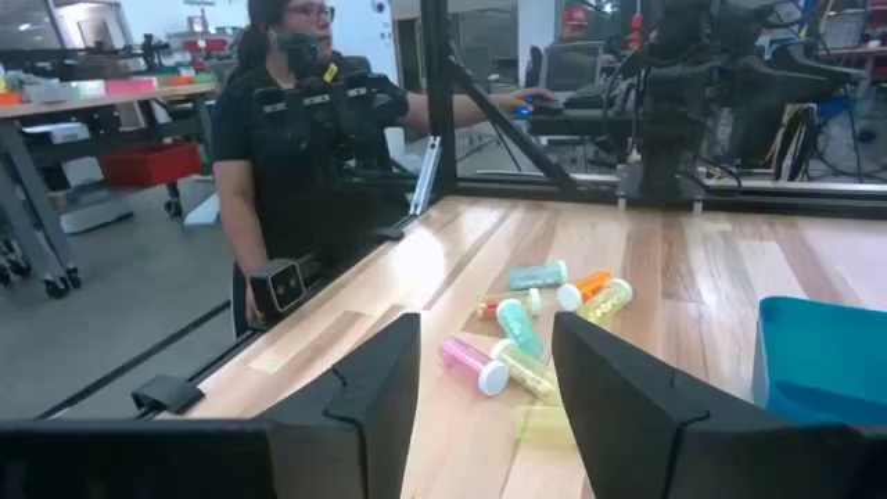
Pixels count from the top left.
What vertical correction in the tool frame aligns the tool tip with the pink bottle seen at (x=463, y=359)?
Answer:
down 15.6 cm
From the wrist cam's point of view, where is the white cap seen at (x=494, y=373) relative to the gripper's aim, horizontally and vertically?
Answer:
right 2.7 cm, down 15.1 cm
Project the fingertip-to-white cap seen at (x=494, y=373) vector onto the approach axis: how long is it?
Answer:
~19.2 cm
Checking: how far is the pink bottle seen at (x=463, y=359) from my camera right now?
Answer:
~36.9 cm
